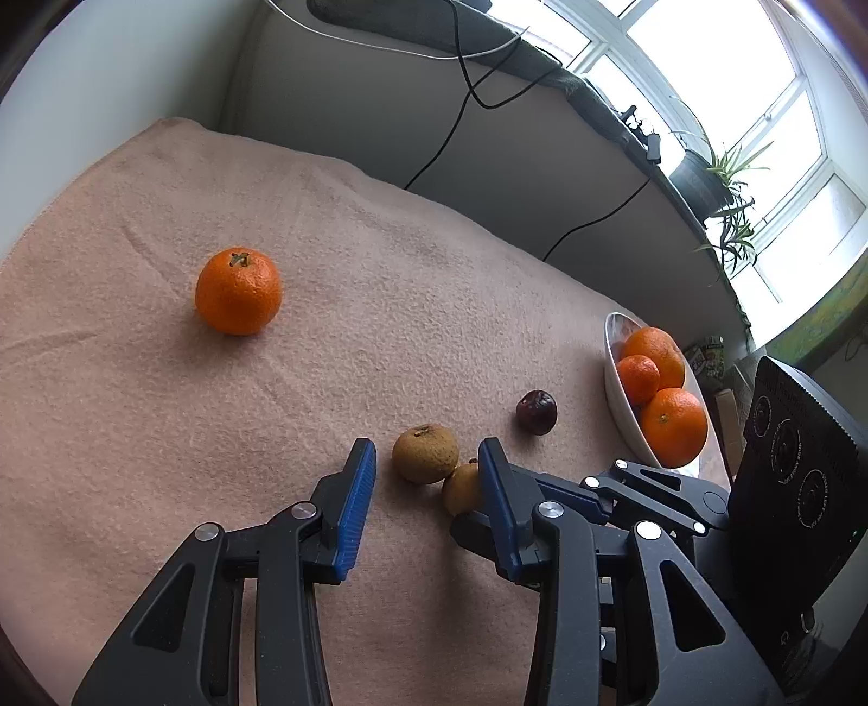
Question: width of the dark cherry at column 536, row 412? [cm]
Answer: 2.5 cm.

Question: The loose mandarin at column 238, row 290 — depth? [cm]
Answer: 10.6 cm.

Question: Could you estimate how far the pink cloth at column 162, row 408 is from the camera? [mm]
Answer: 91 mm.

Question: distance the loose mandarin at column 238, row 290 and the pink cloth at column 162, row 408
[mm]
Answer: 52 mm.

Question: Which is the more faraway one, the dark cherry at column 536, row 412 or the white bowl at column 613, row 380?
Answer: The white bowl.

